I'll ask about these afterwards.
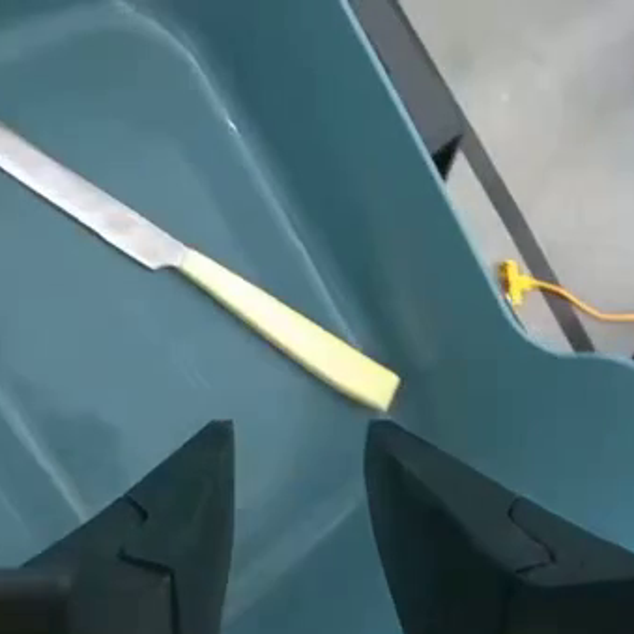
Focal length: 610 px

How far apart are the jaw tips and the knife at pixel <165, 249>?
From the fingertips, the distance to the knife at pixel <165, 249> comes to 0.156 meters.
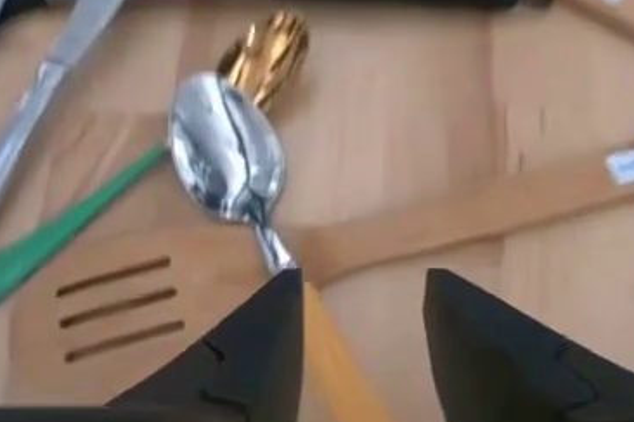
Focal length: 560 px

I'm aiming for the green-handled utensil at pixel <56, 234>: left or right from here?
With the gripper as reference, the green-handled utensil at pixel <56, 234> sits to the left.
